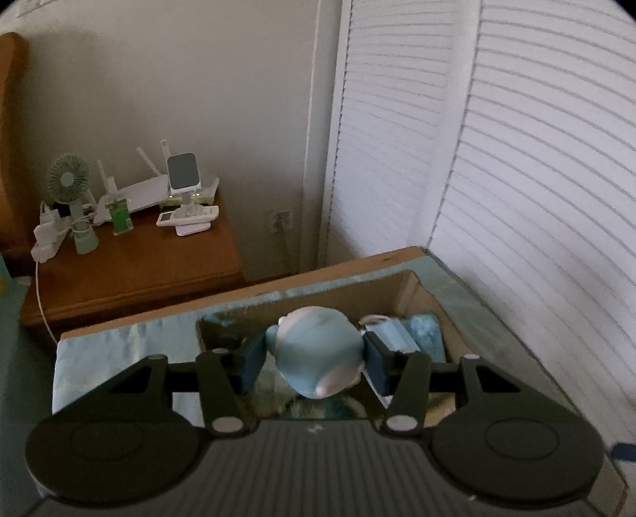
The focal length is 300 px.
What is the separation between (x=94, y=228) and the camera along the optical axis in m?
0.557

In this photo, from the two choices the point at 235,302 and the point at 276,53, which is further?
the point at 276,53

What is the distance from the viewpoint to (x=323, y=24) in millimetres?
596

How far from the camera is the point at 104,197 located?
61.2 cm

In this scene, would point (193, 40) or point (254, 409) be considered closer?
point (254, 409)

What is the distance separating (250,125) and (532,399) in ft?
2.712

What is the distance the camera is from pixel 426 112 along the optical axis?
44.8 cm

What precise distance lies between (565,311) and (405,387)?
34.2 cm

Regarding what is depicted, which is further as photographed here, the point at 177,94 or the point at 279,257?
the point at 279,257

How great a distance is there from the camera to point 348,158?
75.3cm

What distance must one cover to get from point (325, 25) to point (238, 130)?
1.263 feet

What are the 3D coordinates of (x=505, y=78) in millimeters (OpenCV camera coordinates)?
(246, -244, 265)

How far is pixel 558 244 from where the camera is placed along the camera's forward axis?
267 mm

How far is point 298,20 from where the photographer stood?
22.86 inches

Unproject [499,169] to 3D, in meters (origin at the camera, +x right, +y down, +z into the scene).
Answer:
(0.247, -0.131, 0.327)

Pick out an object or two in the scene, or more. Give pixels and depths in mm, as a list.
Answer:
- pale blue plush toy (318,350): 117 mm

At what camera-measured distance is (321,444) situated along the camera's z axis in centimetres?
5.4

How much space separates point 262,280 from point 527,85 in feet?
3.273
